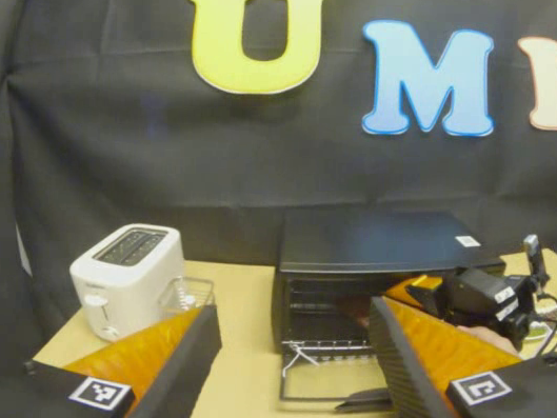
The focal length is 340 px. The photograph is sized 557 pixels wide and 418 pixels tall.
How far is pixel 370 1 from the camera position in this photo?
2.084 feet

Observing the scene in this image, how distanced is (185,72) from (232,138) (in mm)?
206

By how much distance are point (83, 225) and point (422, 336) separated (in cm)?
88.9

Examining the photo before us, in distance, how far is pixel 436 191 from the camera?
0.79 meters

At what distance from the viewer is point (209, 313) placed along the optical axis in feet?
0.48

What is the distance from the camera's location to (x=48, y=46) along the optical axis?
0.60 meters

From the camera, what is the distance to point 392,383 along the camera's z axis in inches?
4.15

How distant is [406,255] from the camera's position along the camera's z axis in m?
0.49

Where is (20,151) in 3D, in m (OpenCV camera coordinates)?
(-0.678, -0.135, 0.681)

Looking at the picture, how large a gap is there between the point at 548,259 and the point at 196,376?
0.99m

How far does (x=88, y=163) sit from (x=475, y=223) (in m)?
1.02

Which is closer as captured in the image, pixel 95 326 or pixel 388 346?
pixel 388 346

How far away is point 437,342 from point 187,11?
0.83 meters

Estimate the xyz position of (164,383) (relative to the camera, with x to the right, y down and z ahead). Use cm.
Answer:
(-3.5, 6.4, 8.9)

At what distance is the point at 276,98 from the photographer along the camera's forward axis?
70.6 centimetres

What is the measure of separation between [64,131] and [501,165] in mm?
1125

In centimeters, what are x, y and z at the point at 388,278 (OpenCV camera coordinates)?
(15.1, 11.5, 44.9)

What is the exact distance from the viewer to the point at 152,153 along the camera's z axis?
733 millimetres

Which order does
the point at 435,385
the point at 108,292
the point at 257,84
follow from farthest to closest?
the point at 257,84
the point at 108,292
the point at 435,385

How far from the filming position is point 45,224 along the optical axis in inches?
30.50

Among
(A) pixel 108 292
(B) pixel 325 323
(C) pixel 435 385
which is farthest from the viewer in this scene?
(B) pixel 325 323

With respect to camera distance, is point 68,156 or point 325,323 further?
point 68,156

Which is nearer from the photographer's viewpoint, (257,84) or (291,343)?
(291,343)
